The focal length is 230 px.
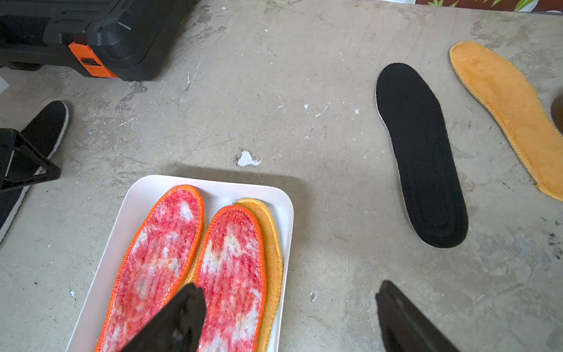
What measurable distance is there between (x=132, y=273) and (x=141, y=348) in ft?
0.715

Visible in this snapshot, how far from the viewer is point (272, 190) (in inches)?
9.74

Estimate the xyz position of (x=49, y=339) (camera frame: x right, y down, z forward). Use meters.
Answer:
(-0.244, 0.160, 0.254)

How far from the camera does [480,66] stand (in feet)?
1.018

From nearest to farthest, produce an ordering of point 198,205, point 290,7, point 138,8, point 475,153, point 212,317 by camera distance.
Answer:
point 212,317, point 198,205, point 475,153, point 138,8, point 290,7

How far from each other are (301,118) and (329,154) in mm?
64

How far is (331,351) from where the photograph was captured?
0.226 metres

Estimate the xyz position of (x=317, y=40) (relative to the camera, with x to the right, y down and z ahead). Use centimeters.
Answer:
(6.0, -20.7, 36.6)

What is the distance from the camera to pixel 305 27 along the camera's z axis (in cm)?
37.8

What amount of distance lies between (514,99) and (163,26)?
1.638ft

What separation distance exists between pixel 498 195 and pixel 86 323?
445 mm

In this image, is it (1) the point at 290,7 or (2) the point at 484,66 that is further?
(1) the point at 290,7

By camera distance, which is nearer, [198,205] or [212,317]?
[212,317]

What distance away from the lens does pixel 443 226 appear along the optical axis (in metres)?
0.247

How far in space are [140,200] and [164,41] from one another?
235mm

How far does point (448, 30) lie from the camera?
350 mm

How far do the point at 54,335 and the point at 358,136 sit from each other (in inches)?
15.84

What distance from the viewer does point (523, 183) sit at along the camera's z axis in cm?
26.1

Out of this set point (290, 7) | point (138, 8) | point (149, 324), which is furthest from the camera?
point (290, 7)

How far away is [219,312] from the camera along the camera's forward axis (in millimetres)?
227

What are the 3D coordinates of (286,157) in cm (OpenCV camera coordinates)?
(0.7, -2.3, 30.0)

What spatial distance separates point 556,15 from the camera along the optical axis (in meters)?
0.343

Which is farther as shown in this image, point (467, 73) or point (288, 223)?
point (467, 73)
